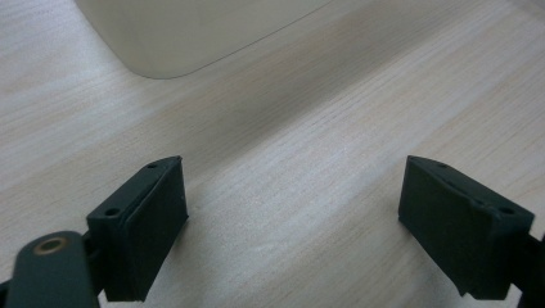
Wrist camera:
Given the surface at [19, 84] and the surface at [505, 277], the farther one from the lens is the surface at [19, 84].
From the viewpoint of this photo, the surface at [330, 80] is 0.137 m away.
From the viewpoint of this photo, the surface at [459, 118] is 0.128 m away.
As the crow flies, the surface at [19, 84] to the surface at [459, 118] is 0.208 m.
